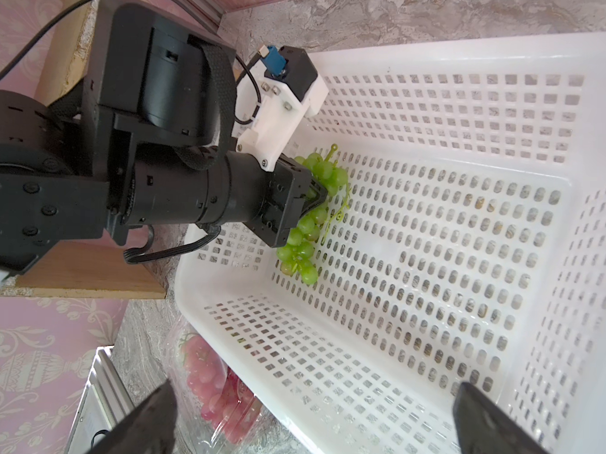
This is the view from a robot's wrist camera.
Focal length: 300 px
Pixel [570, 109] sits 17.8cm from the camera.
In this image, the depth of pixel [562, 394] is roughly 14.9cm.
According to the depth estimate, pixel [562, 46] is 15.6cm from the camera.
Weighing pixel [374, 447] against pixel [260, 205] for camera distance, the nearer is pixel [374, 447].
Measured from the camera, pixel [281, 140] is 25.2cm away.
